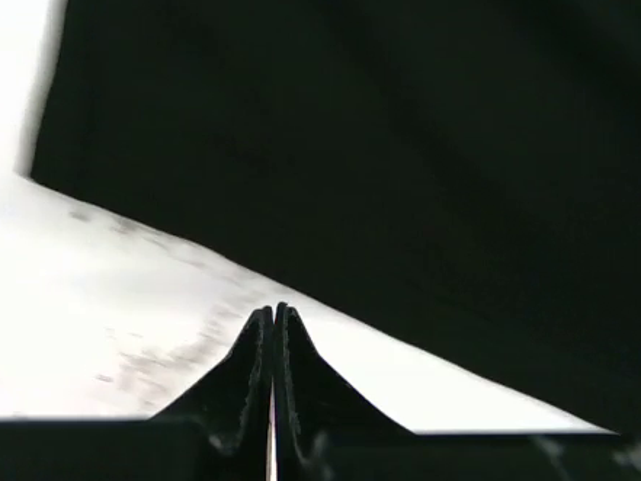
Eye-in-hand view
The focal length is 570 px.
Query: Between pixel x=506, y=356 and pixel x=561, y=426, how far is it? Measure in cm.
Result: about 3.6 cm
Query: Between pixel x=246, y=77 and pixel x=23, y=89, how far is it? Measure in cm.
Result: about 8.9 cm
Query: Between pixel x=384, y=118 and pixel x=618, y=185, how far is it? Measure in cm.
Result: about 7.5 cm
